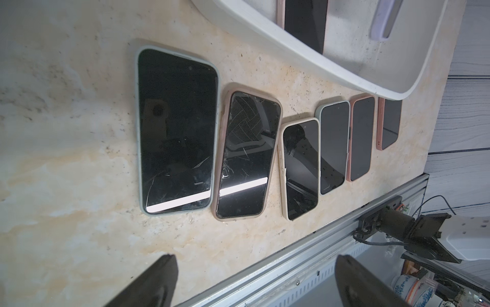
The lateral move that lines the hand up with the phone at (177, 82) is 6.9cm left.
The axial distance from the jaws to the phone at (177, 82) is 11.5cm.
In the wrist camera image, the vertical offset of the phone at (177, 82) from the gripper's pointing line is 7.7cm up.
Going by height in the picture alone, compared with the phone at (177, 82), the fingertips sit lower.
